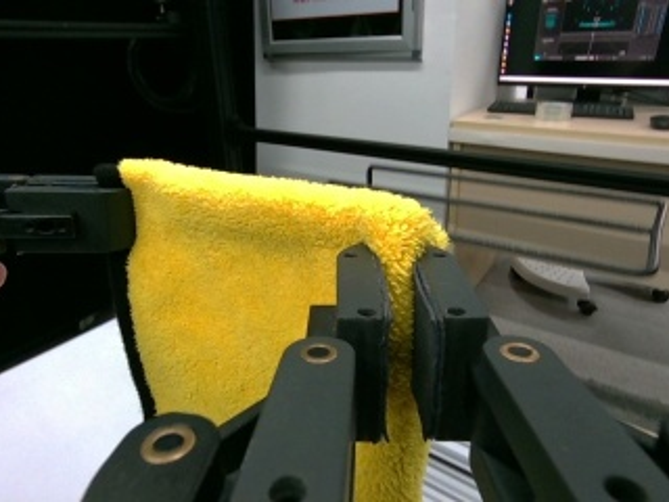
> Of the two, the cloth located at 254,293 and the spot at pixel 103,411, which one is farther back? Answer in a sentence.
Comparing how far the cloth located at 254,293 and the spot at pixel 103,411 are from the camera, the farther is the spot at pixel 103,411.
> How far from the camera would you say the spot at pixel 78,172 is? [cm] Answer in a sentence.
From where the picture was taken, the spot at pixel 78,172 is about 138.7 cm away.
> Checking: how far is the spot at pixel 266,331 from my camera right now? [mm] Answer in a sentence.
Measured from the camera, the spot at pixel 266,331 is 151 mm away.
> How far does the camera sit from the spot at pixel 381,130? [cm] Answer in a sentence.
The z-distance from the camera to the spot at pixel 381,130 is 154.5 cm.
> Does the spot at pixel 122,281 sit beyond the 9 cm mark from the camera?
Yes.
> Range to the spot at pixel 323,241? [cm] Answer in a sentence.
Looking through the camera, the spot at pixel 323,241 is about 12.5 cm away.
